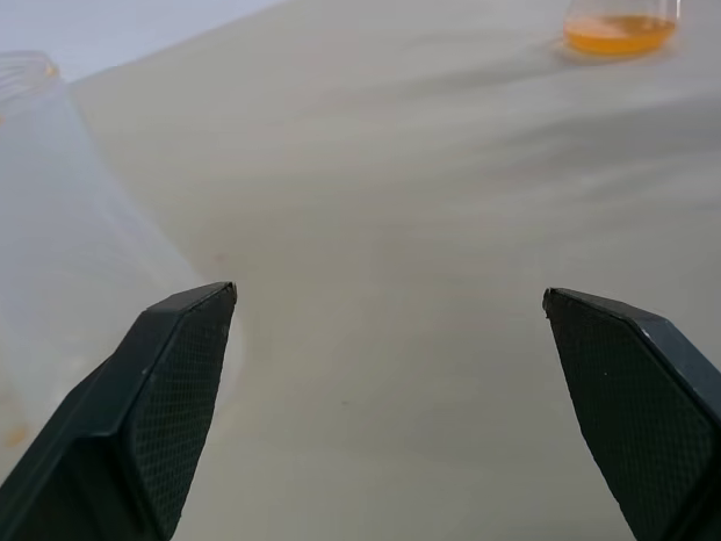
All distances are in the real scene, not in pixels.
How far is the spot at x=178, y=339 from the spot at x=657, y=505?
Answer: 75 millimeters
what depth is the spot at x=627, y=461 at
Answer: 72 millimeters
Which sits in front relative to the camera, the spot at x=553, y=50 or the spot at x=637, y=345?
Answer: The spot at x=637, y=345
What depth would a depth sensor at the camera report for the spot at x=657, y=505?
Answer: 65 millimeters
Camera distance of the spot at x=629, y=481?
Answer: 71 millimeters
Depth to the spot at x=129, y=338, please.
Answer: 68 millimeters
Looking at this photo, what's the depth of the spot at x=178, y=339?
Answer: 70 millimeters
